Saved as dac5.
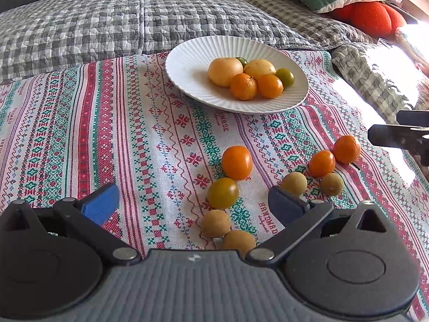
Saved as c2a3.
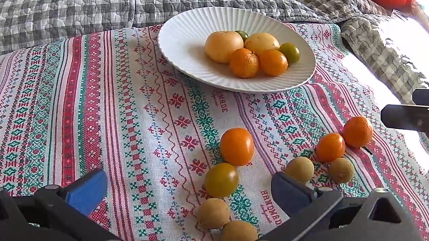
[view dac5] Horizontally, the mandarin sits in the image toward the right.
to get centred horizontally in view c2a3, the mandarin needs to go left.
